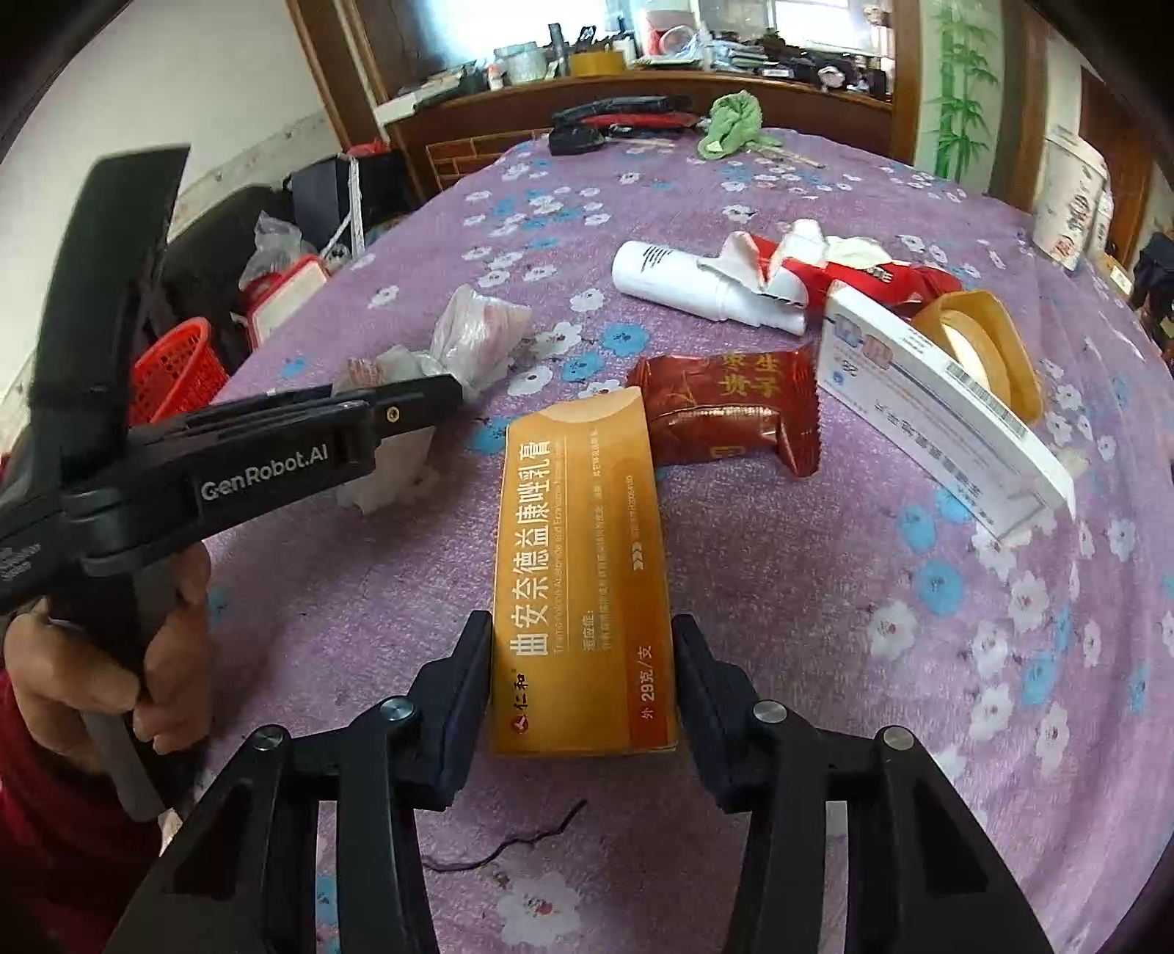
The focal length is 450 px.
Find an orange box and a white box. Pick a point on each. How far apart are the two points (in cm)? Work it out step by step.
Orange box: at (580, 591), depth ~ 11.3 cm
White box: at (878, 365), depth ~ 13.2 cm
Difference across the image ~ 13.1 cm
Depth difference = 13.2 - 11.3 = 1.9 cm
Total distance = sqrt(difference across the image**2 + depth difference**2) = sqrt(13.1**2 + 1.9**2) = 13.2 cm
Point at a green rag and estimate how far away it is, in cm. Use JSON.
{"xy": [723, 130], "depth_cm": 36.2}
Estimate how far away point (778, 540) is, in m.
0.139
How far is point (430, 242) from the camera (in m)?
0.319
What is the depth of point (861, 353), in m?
0.136
